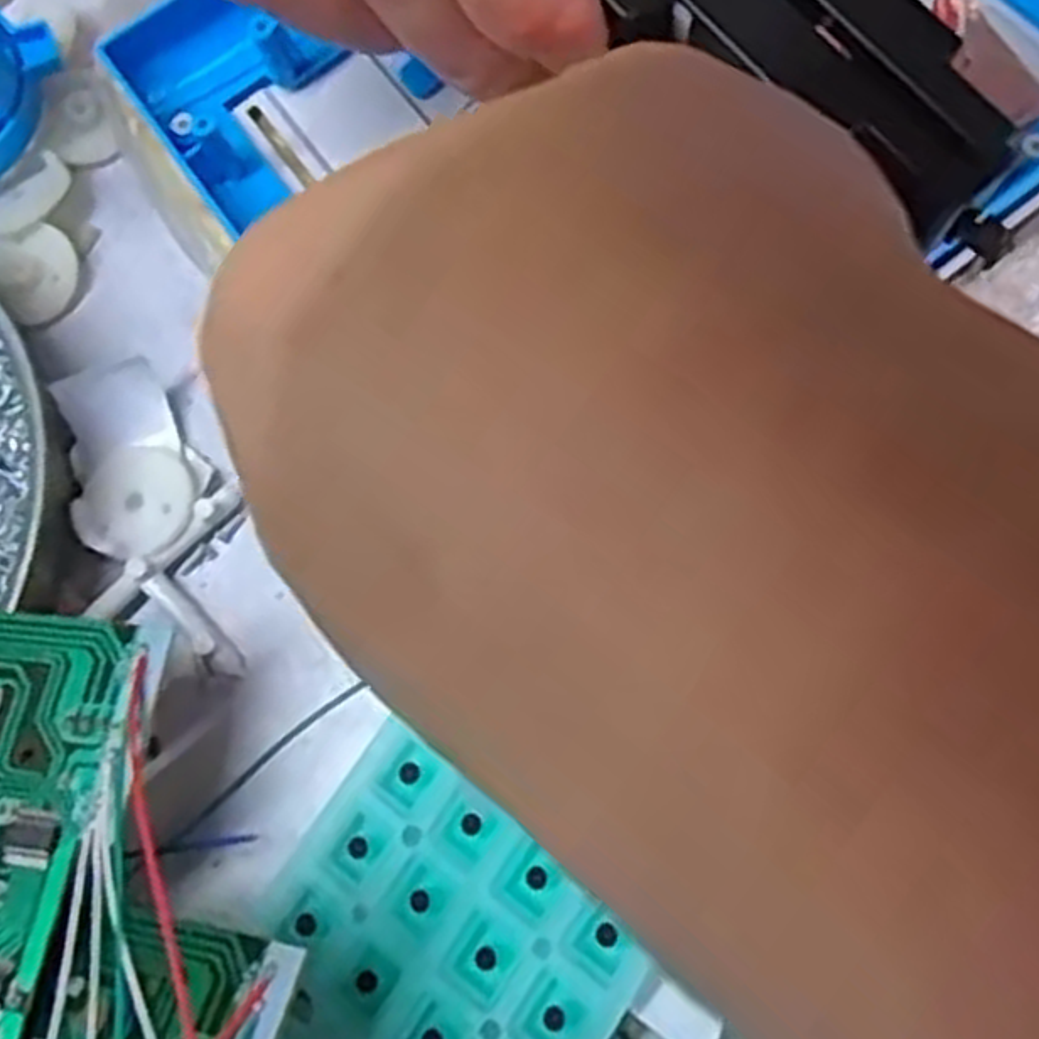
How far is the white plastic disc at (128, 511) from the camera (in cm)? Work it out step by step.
Edges: (72, 502), (196, 502)
Physical span ≈ 2.5 cm
Span in pixels = 196 − 72 = 124 px
Focal length ≈ 1200 px
Distance from the camera = focal length × physical span ÷ span in pixels = 1200 × 2.5 ÷ 124 = 24.2 cm
